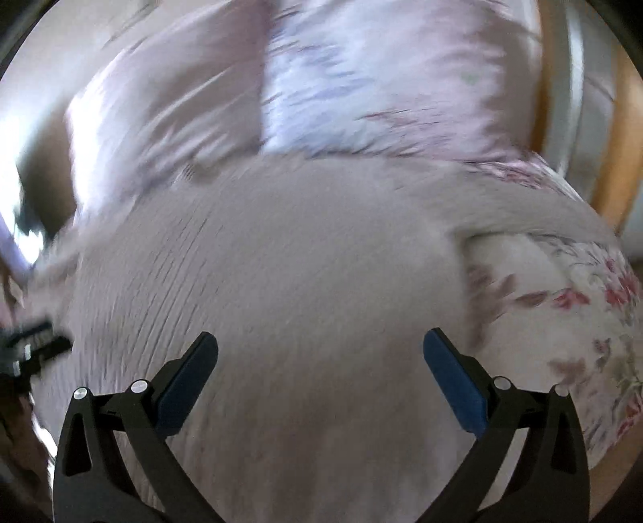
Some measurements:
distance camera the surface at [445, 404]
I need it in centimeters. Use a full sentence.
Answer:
The surface at [445, 404] has a depth from the camera of 10.3 cm.
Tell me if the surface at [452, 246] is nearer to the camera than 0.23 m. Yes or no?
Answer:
Yes
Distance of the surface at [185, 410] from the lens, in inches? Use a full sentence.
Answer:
The surface at [185, 410] is at a depth of 2.6 in.
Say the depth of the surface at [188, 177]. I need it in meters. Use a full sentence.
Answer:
The surface at [188, 177] has a depth from the camera of 0.354 m.
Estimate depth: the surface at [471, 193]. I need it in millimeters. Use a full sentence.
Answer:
The surface at [471, 193] is at a depth of 245 mm.
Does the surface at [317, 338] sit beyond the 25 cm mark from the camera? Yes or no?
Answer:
No
